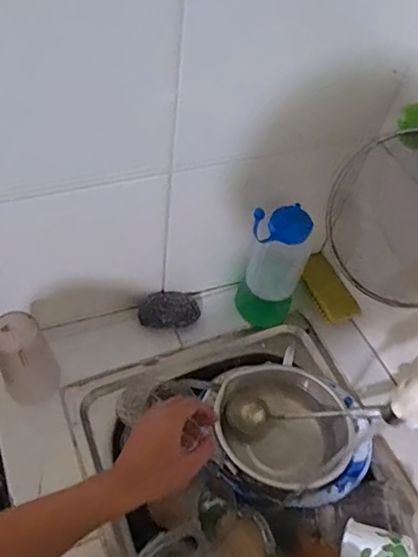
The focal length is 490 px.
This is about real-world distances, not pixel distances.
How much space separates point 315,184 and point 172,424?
406 mm

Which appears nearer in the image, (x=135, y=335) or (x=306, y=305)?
(x=135, y=335)

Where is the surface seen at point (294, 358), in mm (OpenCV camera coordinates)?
(144, 135, 840)

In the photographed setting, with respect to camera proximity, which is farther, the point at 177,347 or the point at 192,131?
the point at 177,347

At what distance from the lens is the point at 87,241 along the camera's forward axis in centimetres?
73.7

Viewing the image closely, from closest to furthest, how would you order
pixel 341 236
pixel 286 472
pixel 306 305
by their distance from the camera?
pixel 286 472
pixel 341 236
pixel 306 305

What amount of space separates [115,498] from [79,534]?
44mm

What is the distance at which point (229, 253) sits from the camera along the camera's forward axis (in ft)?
2.673

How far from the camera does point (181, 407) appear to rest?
565 millimetres

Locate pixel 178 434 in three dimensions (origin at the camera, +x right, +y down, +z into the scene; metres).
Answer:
(-0.034, 0.171, 0.541)

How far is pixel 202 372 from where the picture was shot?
0.823 m

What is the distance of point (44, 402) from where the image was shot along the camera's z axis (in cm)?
72.1

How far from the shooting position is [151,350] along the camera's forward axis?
799 mm

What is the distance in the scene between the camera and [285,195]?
0.736 m

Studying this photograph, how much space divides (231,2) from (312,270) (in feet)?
1.658

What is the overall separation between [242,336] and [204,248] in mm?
170

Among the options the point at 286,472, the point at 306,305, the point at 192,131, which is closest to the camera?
the point at 192,131

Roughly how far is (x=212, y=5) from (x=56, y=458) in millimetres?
599

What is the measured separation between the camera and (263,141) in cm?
65.5

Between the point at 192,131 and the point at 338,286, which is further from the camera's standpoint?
the point at 338,286

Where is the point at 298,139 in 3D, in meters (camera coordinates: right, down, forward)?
(0.121, -0.189, 0.672)

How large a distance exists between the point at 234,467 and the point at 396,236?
0.418 meters

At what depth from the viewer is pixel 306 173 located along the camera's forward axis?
2.350ft
